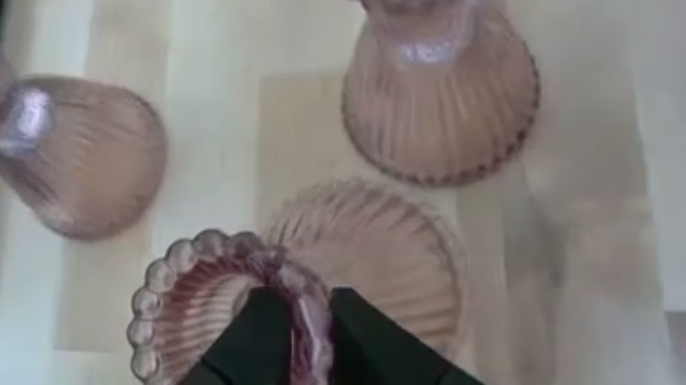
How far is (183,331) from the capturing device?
12.1cm

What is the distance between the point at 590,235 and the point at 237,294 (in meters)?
0.131

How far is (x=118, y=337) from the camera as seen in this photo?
0.744 ft

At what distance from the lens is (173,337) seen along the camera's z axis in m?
0.120

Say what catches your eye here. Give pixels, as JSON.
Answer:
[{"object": "ribbed pink glass holder", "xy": [283, 285]}]

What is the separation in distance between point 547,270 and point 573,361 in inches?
1.14

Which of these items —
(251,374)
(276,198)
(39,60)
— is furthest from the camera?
(39,60)

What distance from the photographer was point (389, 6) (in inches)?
5.65

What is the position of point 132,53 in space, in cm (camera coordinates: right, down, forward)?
(-9.7, -6.4, 26.7)

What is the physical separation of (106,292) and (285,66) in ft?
0.387

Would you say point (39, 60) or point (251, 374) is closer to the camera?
point (251, 374)

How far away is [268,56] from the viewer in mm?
251

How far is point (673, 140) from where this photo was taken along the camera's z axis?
0.209 metres

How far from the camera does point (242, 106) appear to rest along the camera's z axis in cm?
24.6

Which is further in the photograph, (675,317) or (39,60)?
(39,60)

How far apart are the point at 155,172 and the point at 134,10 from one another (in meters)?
0.085

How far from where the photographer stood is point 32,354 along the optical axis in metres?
0.232

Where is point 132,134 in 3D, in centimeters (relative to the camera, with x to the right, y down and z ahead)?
(-8.8, -2.4, 24.3)
